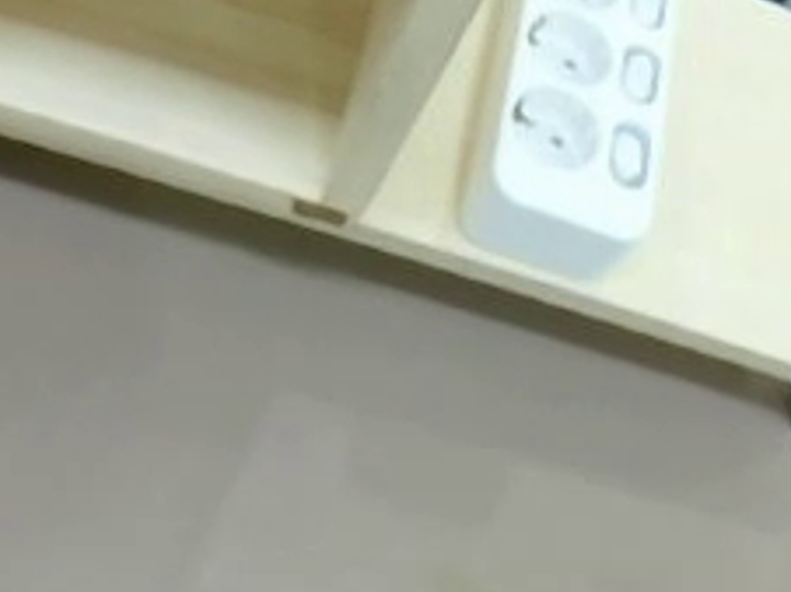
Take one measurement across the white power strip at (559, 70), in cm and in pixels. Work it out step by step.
True size: about 7.2 cm
Opposite edges: (500, 59), (665, 92)
Size in pixels = sqrt((665 - 500)^2 + (92 - 59)^2) = 168 px
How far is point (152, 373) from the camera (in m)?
0.513
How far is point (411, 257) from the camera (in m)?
0.518
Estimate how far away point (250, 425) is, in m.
0.516
